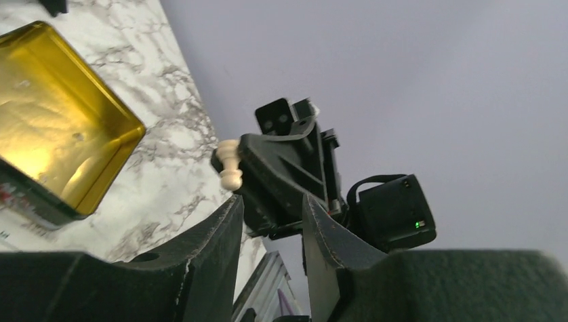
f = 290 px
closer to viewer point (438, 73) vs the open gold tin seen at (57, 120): The open gold tin seen at (57, 120).
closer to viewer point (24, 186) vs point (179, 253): Point (179, 253).
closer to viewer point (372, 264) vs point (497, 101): Point (372, 264).
